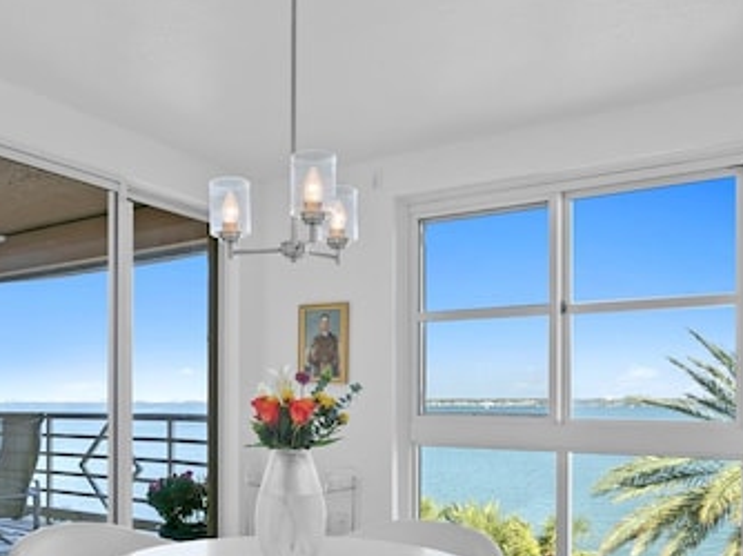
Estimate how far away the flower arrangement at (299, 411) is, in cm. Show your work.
Edges: (251, 399), (356, 399)
Real span ≈ 28.4 cm
Span in pixels = 356 − 251 = 105 px
Focal length ≈ 750 px
Depth = focal length × real span / span in pixels = 750 × 28.4 / 105 = 202.9 cm
